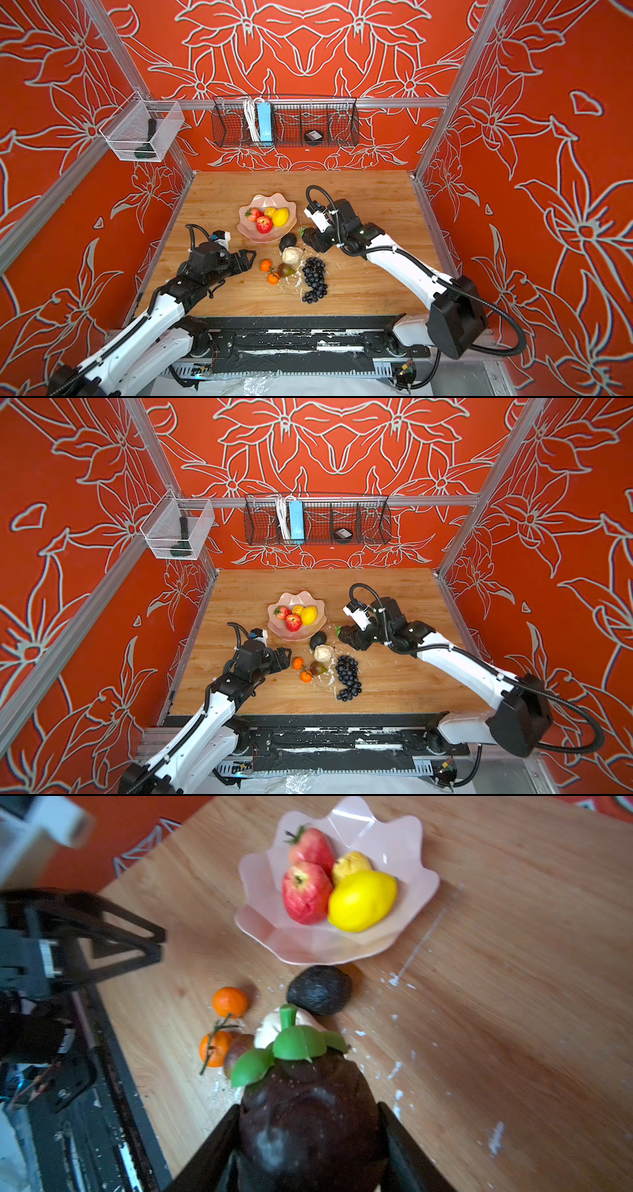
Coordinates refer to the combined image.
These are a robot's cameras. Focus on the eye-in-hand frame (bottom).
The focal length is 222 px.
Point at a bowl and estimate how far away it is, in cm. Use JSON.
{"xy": [302, 946], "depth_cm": 30.2}
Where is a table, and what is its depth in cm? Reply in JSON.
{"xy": [514, 1002], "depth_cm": 25.0}
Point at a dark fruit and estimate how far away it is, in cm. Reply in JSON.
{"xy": [302, 1098], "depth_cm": 6.9}
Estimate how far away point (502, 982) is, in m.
0.259
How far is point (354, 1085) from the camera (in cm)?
7.6
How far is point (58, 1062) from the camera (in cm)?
34.5
